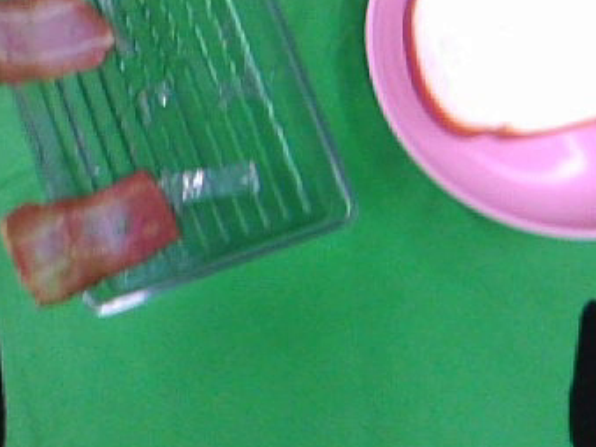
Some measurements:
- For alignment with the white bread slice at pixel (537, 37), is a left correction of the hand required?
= no
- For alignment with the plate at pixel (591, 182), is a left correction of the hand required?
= no
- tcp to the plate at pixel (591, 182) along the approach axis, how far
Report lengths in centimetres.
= 31.4
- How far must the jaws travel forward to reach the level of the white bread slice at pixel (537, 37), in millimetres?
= 332
